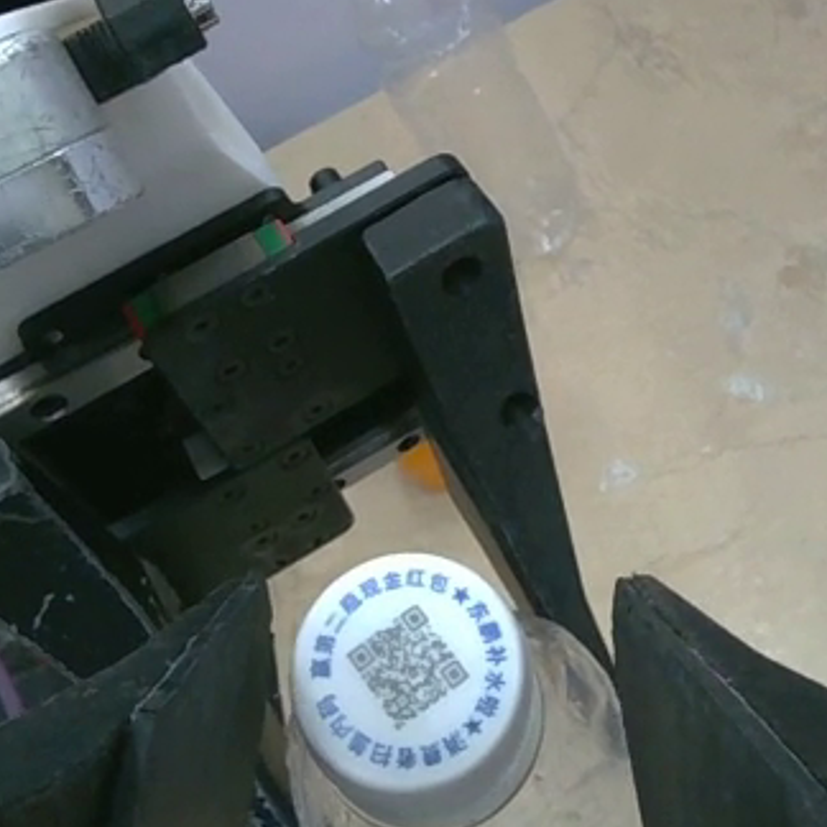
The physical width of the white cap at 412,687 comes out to 0.029m.
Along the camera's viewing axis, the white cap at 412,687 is 0.133m out.
